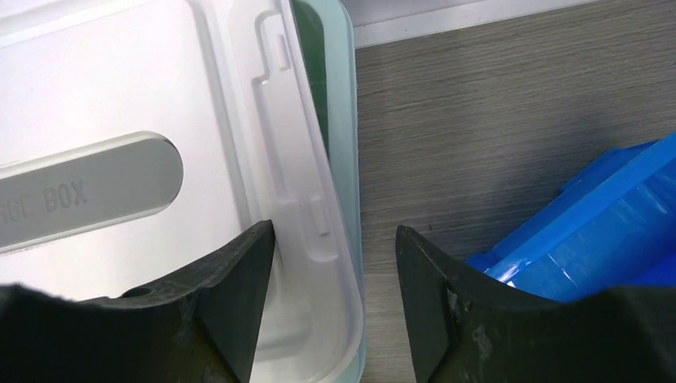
The z-distance from the camera to the surface at (552, 203) is 22 centimeters.
Between the surface at (598, 191) and the surface at (465, 167), the one more in the foreground is the surface at (598, 191).
The image puts the surface at (479, 45) at a depth of 29 centimeters.
The surface at (567, 147) lies at roughly 28 centimeters from the camera.
Judging by eye, the surface at (466, 115) is 29 centimeters from the camera.
A string stretched from the surface at (567, 147) to the surface at (552, 203) would measure 9 centimeters.
The depth of the surface at (249, 207) is 16 centimeters.
